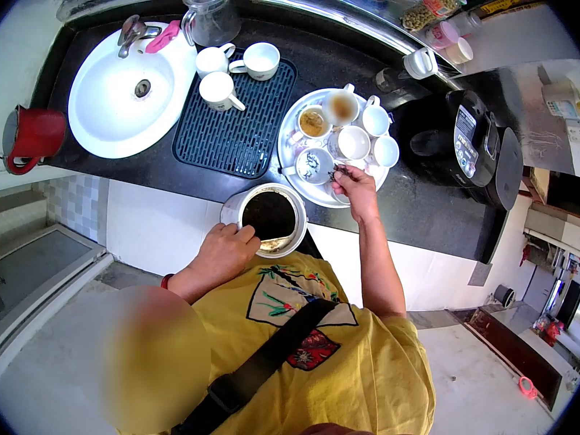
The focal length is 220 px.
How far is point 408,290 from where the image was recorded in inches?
60.47

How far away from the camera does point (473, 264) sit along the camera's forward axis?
1.69 m

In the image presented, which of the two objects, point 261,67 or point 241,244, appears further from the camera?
point 261,67

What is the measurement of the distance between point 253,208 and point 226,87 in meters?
0.28

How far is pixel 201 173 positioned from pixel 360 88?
490 mm

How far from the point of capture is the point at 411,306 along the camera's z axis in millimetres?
1586

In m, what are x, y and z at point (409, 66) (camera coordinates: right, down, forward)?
(0.279, -0.347, 0.371)

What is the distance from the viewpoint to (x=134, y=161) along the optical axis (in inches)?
19.04

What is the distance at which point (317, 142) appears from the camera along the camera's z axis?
0.54 meters

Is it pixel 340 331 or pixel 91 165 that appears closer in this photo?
pixel 340 331

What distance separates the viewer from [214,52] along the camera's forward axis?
0.36 metres

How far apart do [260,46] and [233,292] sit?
0.49 meters

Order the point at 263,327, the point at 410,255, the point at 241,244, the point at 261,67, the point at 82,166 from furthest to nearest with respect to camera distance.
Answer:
the point at 410,255 > the point at 82,166 > the point at 261,67 > the point at 241,244 > the point at 263,327

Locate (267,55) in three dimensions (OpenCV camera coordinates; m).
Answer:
(-0.046, -0.356, 0.391)

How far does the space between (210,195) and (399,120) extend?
22.54 inches

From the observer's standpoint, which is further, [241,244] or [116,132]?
[116,132]

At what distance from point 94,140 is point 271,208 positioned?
0.59 meters

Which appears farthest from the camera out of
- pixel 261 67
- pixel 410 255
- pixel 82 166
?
pixel 410 255

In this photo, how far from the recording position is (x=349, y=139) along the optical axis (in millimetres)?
479

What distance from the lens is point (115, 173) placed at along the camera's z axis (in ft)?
1.60

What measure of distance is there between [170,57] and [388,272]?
730mm

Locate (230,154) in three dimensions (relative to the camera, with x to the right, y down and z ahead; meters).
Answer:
(-0.142, -0.151, 0.509)

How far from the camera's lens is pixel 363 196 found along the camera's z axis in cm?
39.7
